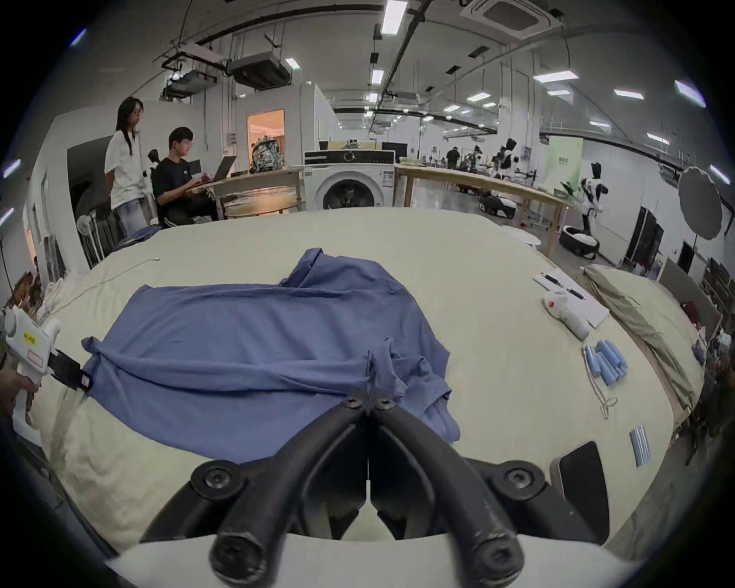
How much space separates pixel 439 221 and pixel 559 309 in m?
0.57

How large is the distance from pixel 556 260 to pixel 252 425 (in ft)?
10.90

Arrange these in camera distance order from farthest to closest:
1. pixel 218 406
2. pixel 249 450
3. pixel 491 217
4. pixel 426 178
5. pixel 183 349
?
1. pixel 491 217
2. pixel 426 178
3. pixel 183 349
4. pixel 218 406
5. pixel 249 450

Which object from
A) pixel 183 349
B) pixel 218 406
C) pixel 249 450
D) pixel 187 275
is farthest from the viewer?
pixel 187 275

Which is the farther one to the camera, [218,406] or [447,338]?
[447,338]

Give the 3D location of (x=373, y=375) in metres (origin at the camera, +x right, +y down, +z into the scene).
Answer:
(0.007, 0.092, 0.234)

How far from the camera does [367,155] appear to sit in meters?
1.19

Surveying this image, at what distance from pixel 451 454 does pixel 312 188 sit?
1.50 meters

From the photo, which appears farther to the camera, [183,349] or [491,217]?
[491,217]

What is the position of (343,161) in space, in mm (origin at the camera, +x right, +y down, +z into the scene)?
(-150, -837, 1207)

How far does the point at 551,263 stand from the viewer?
539 mm

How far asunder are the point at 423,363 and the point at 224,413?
0.817ft

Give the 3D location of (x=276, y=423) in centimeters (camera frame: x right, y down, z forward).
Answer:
(-10.0, 14.3, 19.9)

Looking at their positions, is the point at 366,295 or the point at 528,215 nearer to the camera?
the point at 366,295

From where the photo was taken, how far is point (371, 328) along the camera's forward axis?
1.003 ft

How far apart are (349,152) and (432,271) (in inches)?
44.55

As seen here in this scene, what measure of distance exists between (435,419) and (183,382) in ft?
1.07

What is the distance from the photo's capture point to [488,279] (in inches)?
17.36

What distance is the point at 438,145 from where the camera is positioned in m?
6.25

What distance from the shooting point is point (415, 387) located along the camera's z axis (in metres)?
0.23

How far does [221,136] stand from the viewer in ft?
12.53

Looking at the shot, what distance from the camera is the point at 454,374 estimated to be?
25.3 centimetres

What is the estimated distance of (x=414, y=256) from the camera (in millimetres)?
518
